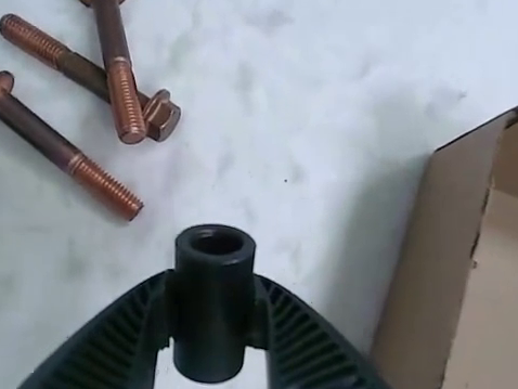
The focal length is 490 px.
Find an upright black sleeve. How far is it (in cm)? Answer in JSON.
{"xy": [215, 298], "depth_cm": 11.5}
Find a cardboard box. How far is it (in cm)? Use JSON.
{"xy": [484, 283], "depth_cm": 20.3}
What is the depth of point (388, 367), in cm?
17.8
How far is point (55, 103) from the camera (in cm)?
18.8
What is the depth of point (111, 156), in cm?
18.8
